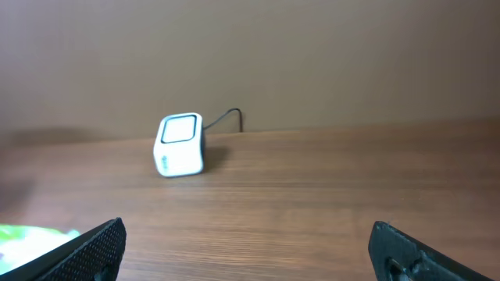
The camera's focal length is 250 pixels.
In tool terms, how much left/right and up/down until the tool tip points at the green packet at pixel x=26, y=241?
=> 292mm to the left and 189mm down
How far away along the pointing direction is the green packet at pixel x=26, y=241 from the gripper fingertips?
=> 172mm
